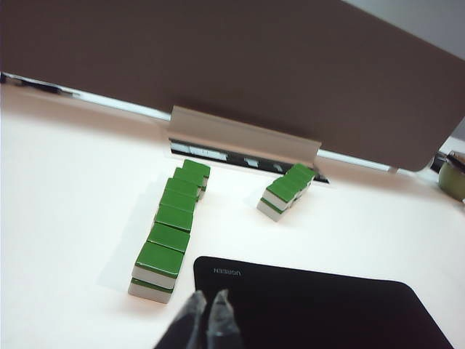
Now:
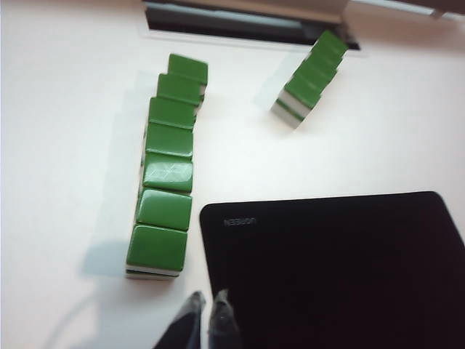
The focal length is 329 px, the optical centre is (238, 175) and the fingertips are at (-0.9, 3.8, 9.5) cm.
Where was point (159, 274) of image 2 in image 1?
[158, 287]
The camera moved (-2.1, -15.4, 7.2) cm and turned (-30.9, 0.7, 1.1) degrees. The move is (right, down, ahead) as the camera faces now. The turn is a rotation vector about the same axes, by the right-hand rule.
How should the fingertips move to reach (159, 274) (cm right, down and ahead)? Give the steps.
In image 1: (158, 287)
Lens distortion: small
Corrected for the turn = (158, 287) rotated by (30.9, -0.7, -1.1) degrees = (157, 106)
Parallax in y = 106 - 274 = -168 px
Pixels from centre = 106 - 175 = -69 px
Depth = (focal length * move down - pixels from centre * move ahead) / parallax = (329 * (-15.4) - (-69) * 7.2) / (-168) = (-5066.6 - (-496.8)) / (-168) = -4569.8 / (-168) = 27.2 cm
Right of the camera = (x - centre x) * depth / focal length = (159 - 238) * 27.2 / 329 = -6.5 cm
Down from the camera = (y - centre y) * depth / focal length = (274 - 175) * 27.2 / 329 = 8.2 cm
From the fingertips = (right, down, depth) - fingertips = (-6.5, 8.2, 27.2) - (-0.9, 3.8, 9.5) = (-5.6, 4.4, 17.7) cm
Between the fingers? no
